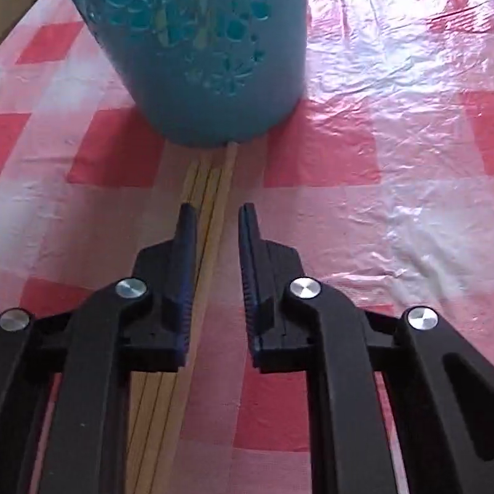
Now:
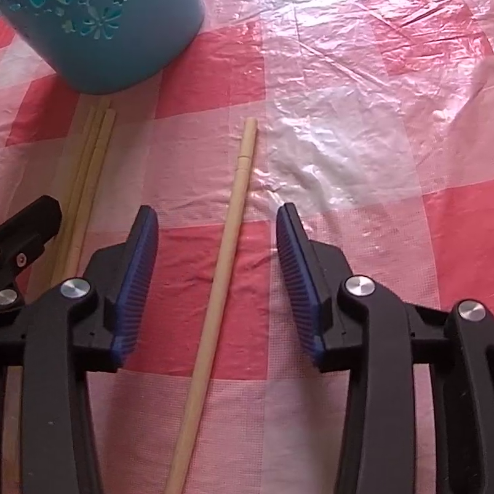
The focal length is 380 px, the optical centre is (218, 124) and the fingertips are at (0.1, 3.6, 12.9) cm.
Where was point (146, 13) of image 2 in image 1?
[272, 74]
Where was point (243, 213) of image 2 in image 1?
[369, 297]
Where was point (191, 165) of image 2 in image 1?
[311, 244]
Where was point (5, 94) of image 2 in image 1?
[62, 119]
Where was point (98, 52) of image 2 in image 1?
[208, 105]
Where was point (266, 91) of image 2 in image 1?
[381, 175]
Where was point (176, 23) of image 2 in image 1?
[291, 87]
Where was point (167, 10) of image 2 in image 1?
[288, 73]
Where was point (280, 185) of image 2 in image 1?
[401, 272]
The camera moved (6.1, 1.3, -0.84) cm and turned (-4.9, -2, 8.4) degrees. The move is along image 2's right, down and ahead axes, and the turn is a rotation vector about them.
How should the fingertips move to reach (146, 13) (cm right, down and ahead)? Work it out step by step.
Same point in image 1: (272, 74)
Lens distortion: small
Corrected for the turn = (272, 74) rotated by (4.9, 2, -8.4) degrees = (276, 32)
Shift in x = 276 - 146 = 130 px
Pixels from centre = 276 - 218 = 58 px
Depth = (focal length * move right - pixels from centre * move ahead) / shift = (380 * 6.1 - 58 * (-0.84)) / 130 = (2318 - (-48.72)) / 130 = 2366.72 / 130 = 18.2 cm
Right of the camera: about -3.6 cm
Down from the camera: about -5.6 cm
From the fingertips = (right, down, depth) - fingertips = (-3.6, -5.6, 18.2) - (0.1, 3.6, 12.9) = (-3.7, -9.2, 5.3) cm
Would closing now pinch that exact spot? no
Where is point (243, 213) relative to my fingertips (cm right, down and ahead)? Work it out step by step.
Same point in image 1: (369, 297)
Lens distortion: too large to triangulate
Estimated depth: about 13.7 cm
Right of the camera = (x - centre x) * depth / focal length = (243 - 218) * 13.7 / 380 = 0.9 cm
Down from the camera = (y - centre y) * depth / focal length = (213 - 124) * 13.7 / 380 = 3.2 cm
From the fingertips = (right, down, depth) - fingertips = (0.9, 3.2, 13.7) - (0.1, 3.6, 12.9) = (0.8, -0.4, 0.8) cm
Would closing now pinch that exact spot? maybe
